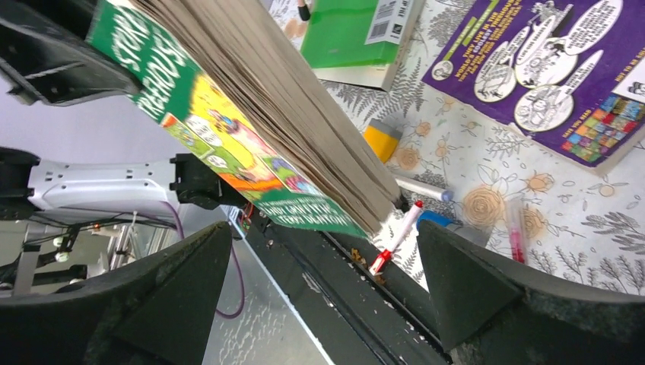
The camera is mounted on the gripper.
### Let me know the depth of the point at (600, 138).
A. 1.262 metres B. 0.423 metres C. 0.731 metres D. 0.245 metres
D. 0.245 metres

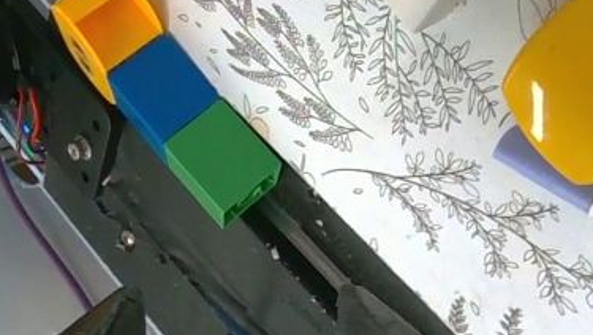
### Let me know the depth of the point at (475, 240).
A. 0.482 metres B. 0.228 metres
B. 0.228 metres

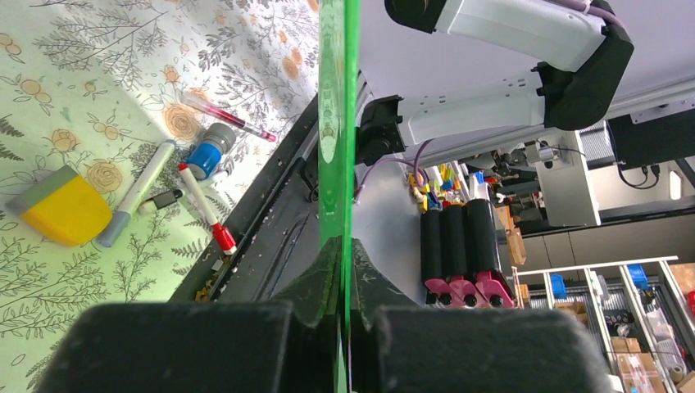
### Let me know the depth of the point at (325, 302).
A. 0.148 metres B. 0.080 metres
B. 0.080 metres

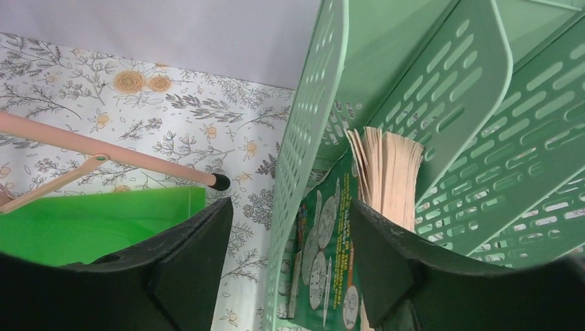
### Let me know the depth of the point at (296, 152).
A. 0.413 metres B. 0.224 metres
B. 0.224 metres

